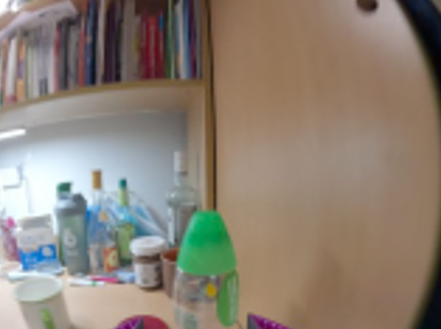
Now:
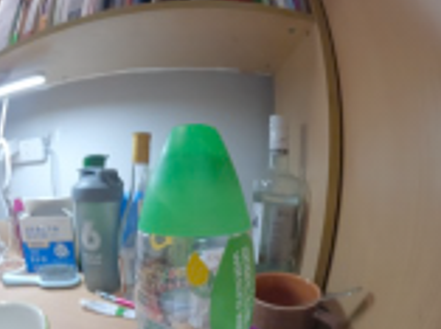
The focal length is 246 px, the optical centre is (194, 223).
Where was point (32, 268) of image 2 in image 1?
[27, 266]
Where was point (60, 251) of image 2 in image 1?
[46, 252]
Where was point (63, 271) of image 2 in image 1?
[49, 265]
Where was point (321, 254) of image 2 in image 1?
hidden
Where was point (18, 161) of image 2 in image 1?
out of view
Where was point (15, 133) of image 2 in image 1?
out of view
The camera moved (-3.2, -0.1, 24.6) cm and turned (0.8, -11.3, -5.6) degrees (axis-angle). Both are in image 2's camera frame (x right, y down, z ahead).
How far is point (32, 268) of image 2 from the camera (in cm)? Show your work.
Same point in image 1: (27, 266)
Lens distortion: too large to triangulate
Depth by eye ≈ 44.4 cm
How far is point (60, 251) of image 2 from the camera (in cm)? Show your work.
Same point in image 1: (46, 252)
Lens distortion: too large to triangulate
Depth by eye ≈ 46.2 cm
